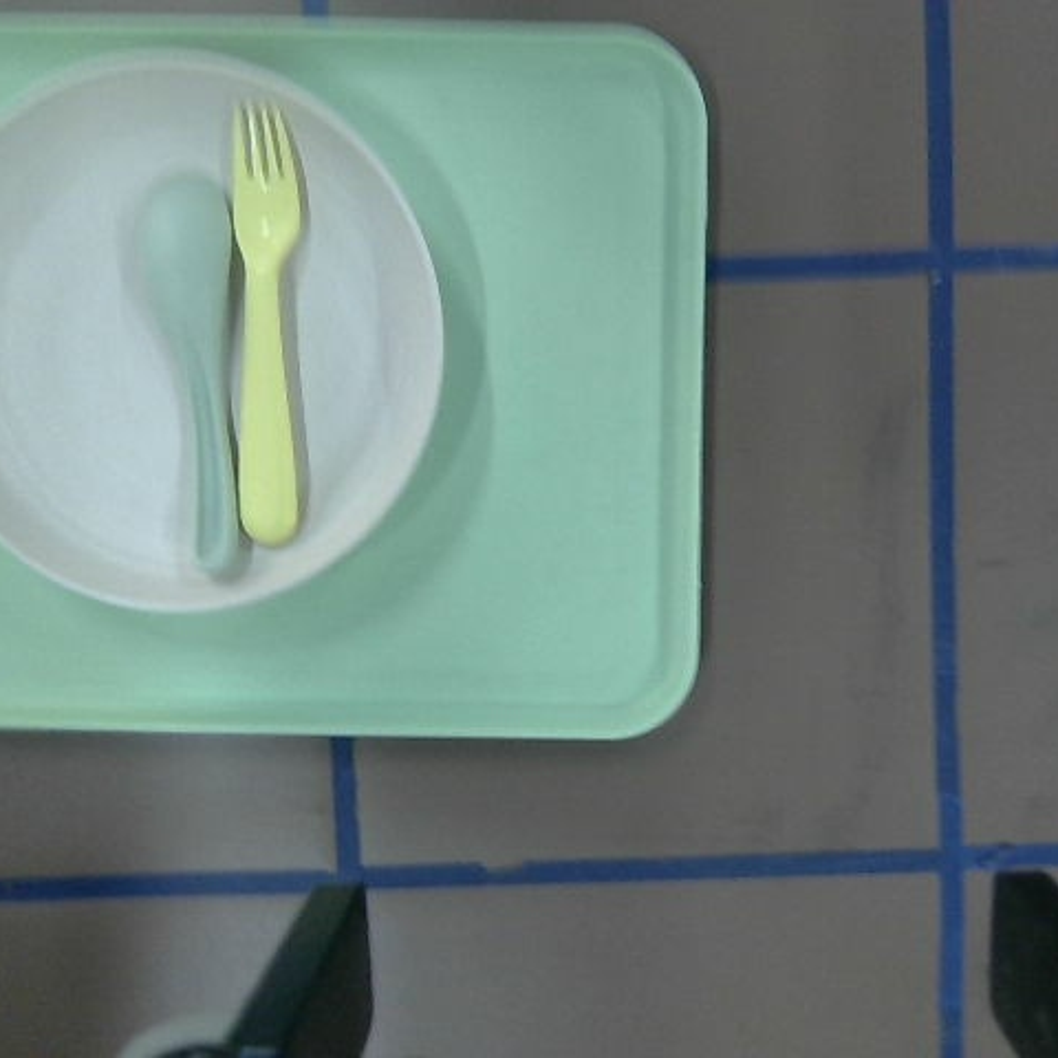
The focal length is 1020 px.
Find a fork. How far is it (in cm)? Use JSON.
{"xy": [267, 208], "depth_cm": 38.7}
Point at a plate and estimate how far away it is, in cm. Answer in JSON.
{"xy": [42, 373], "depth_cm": 39.8}
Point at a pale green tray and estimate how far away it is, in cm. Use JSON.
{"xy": [521, 605], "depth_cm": 40.7}
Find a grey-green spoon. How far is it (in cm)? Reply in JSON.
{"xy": [184, 230], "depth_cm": 38.3}
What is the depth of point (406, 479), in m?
0.39
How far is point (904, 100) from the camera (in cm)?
39.8
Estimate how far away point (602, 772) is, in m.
0.41
